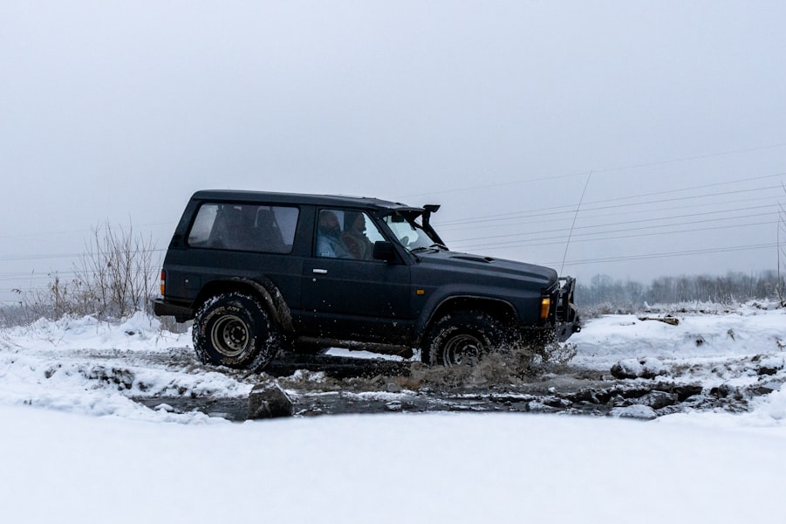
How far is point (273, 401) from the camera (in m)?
5.848
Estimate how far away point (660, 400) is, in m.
6.666
